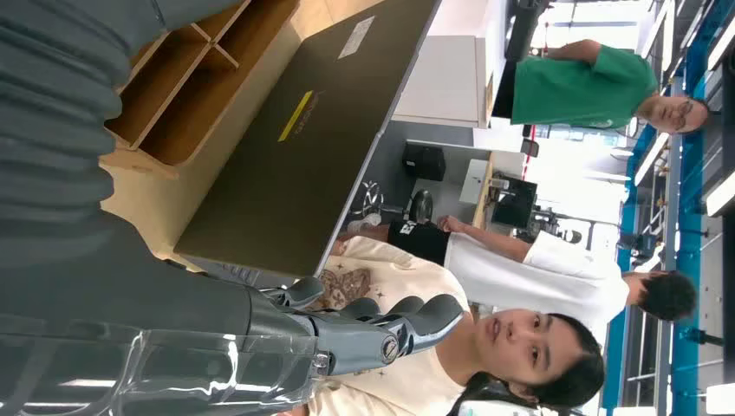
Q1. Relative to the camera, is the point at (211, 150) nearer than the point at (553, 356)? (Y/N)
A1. Y

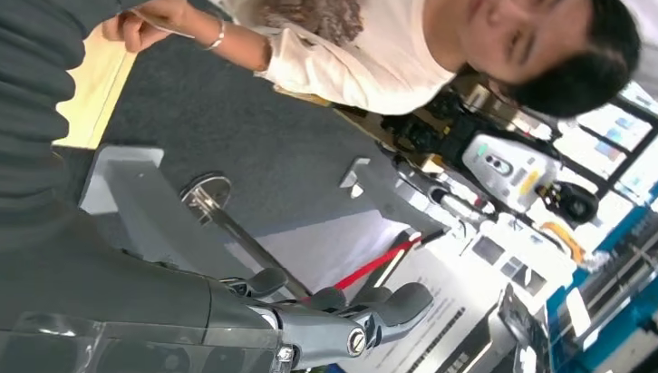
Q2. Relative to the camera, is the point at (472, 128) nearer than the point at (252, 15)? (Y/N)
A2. N

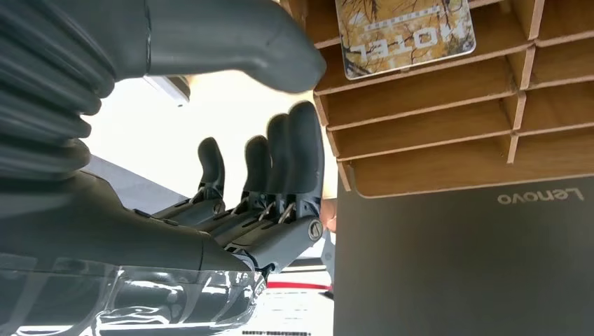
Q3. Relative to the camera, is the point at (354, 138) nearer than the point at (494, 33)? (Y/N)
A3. N

